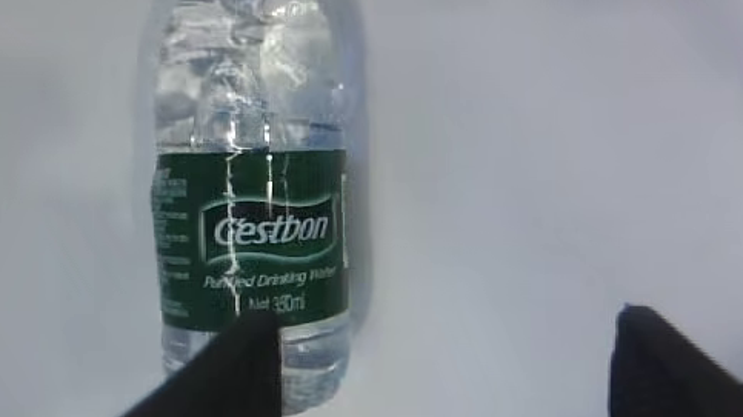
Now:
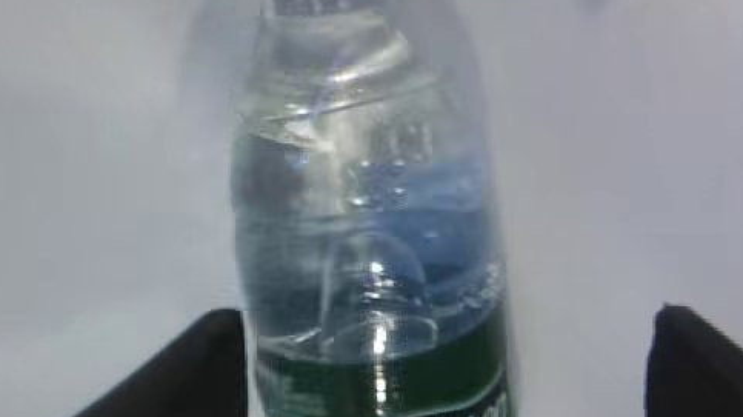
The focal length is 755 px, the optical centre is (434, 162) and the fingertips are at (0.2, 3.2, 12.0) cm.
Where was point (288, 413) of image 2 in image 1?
[164, 197]
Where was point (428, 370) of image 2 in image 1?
[263, 165]
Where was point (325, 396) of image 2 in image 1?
[188, 180]
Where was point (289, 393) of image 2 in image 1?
[166, 180]
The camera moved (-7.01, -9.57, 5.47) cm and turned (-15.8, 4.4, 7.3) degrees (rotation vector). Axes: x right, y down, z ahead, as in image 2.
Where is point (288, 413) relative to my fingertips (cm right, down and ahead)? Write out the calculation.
In image 1: (164, 197)
Lens distortion: small
Without the rotation = (164, 197) rotated by (15.8, -4.4, -7.3) degrees = (84, 24)
Disparity in y = 24 - 413 = -389 px
Pixels from centre = 24 - 162 = -138 px
Depth = (focal length × move down - pixels from centre × move ahead) / disparity = (755 × (-9.57) - (-138) × 5.47) / (-389) = (-7225.35 - (-754.86)) / (-389) = -6470.49 / (-389) = 16.6 cm
Right of the camera = (x - centre x) × depth / focal length = (288 - 434) × 16.6 / 755 = -3.2 cm
Down from the camera = (y - centre y) × depth / focal length = (413 - 162) × 16.6 / 755 = 5.5 cm
From the fingertips = (right, down, depth) - fingertips = (-3.2, 5.5, 16.6) - (0.2, 3.2, 12.0) = (-3.4, 2.3, 4.6) cm
Is that point where the fingertips would close? no
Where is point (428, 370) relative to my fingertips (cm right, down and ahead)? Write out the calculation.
In image 1: (263, 165)
Lens distortion: small
Without the rotation = (263, 165) rotated by (15.8, -4.4, -7.3) degrees = (182, -23)
Disparity in y = -23 - 370 = -393 px
Pixels from centre = -23 - 162 = -185 px
Depth = (focal length × move down - pixels from centre × move ahead) / disparity = (755 × (-9.57) - (-185) × 5.47) / (-393) = (-7225.35 - (-1011.95)) / (-393) = -6213.4 / (-393) = 15.8 cm
Right of the camera = (x - centre x) × depth / focal length = (428 - 434) × 15.8 / 755 = -0.1 cm
Down from the camera = (y - centre y) × depth / focal length = (370 - 162) × 15.8 / 755 = 4.4 cm
From the fingertips = (right, down, depth) - fingertips = (-0.1, 4.4, 15.8) - (0.2, 3.2, 12.0) = (-0.3, 1.2, 3.8) cm
Is that point where the fingertips would close? no
